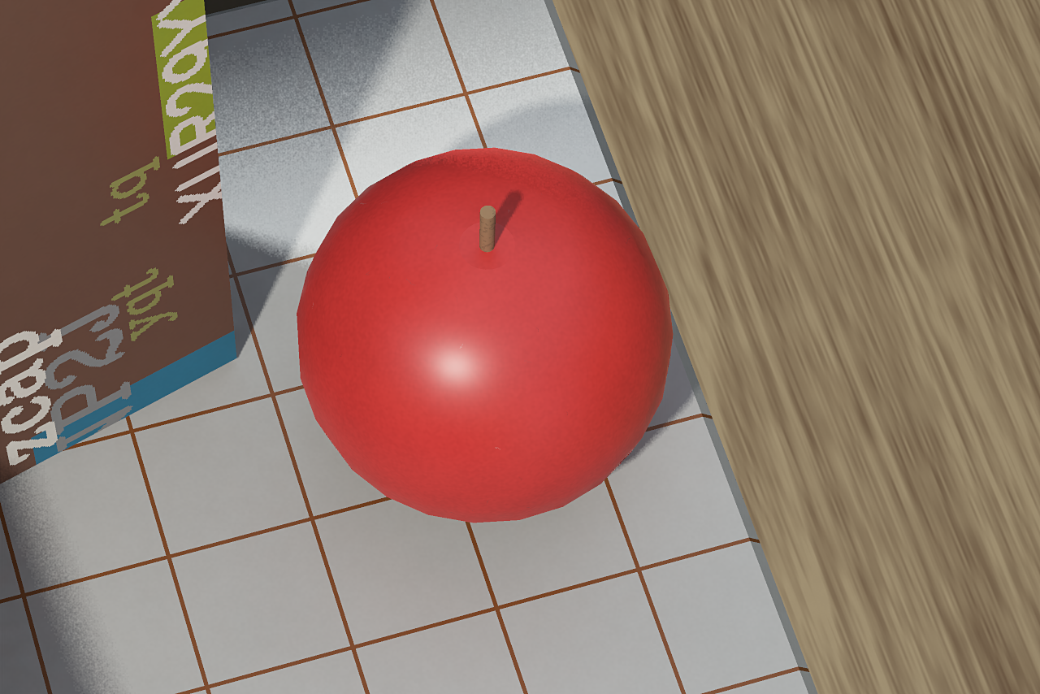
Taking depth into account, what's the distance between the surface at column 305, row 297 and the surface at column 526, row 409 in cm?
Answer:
around 4.5 centimeters
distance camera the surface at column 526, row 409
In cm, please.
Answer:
around 58.5 centimeters
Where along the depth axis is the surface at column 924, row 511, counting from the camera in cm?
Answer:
around 161.2 centimeters
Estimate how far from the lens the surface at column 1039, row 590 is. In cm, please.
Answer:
around 159.4 centimeters
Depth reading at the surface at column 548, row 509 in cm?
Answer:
around 60.7 centimeters
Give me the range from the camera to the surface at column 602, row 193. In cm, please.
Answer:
around 60.5 centimeters
